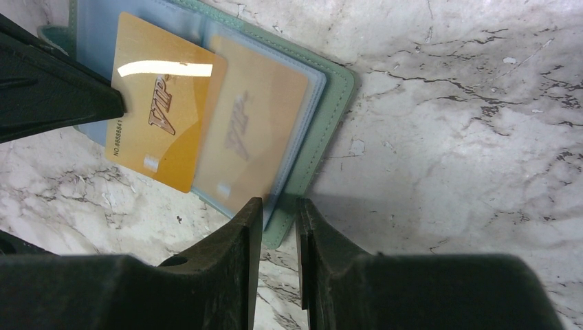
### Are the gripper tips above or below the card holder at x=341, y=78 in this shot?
Below

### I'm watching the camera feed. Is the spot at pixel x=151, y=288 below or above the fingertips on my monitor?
Below

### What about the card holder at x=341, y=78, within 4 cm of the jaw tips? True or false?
False

